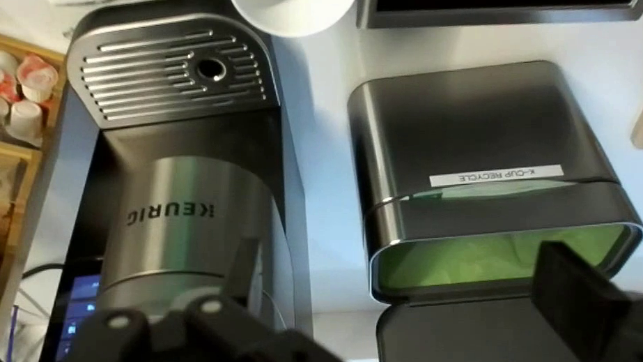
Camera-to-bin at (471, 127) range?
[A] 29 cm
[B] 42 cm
B
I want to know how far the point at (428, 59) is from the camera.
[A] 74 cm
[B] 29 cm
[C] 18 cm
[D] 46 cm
D
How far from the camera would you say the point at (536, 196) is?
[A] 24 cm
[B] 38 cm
B
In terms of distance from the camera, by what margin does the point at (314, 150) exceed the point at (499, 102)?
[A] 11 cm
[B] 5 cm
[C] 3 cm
A
